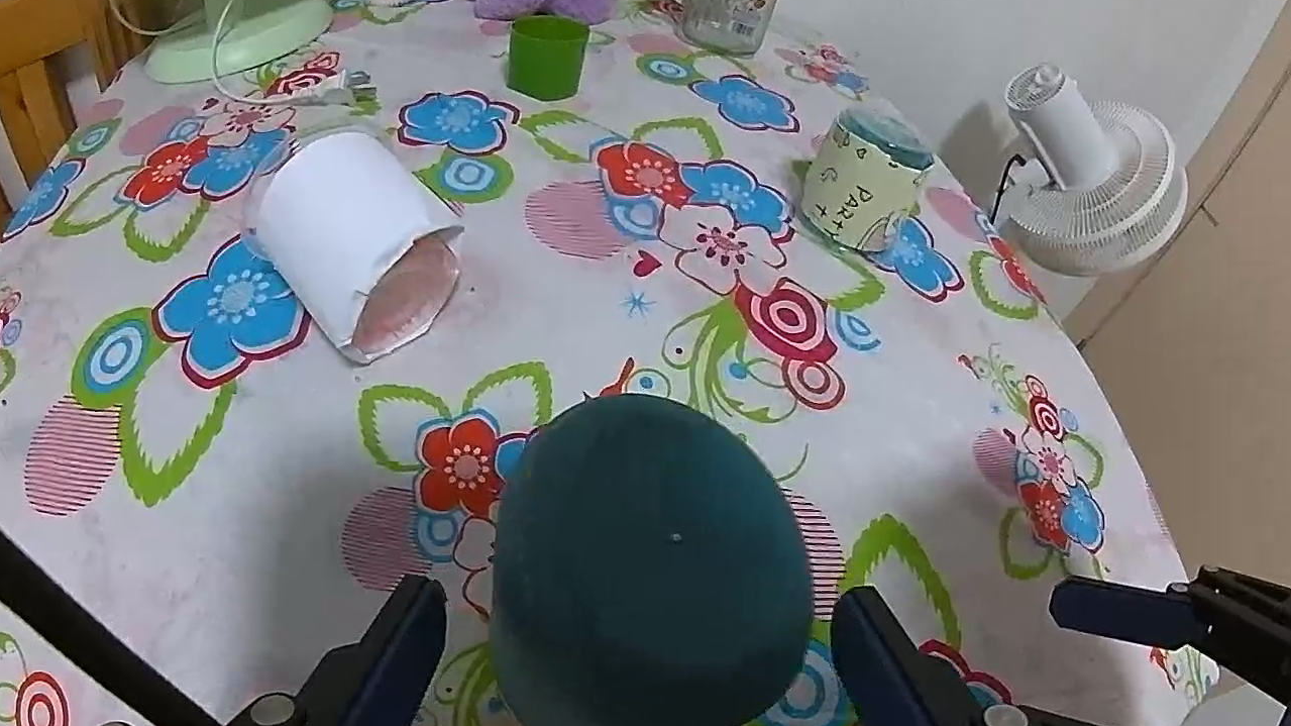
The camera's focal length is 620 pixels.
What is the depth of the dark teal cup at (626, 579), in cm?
10.5
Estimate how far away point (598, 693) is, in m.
0.087
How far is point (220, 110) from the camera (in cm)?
32.0
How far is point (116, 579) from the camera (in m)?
0.162
